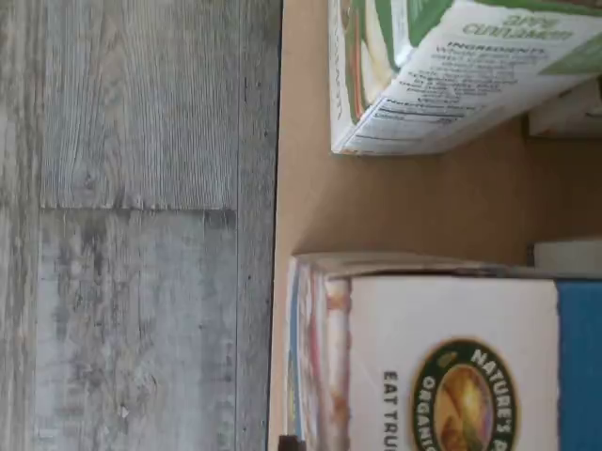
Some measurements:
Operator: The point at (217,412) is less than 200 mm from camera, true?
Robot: no
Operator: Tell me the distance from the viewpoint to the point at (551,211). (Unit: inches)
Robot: 12.7 in.
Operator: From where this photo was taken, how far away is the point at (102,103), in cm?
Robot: Maybe 39.1 cm.
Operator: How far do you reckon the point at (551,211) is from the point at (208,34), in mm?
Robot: About 254 mm apart.
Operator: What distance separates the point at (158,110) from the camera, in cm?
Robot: I'd estimate 39.3 cm.
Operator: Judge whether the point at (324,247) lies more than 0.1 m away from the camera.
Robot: yes
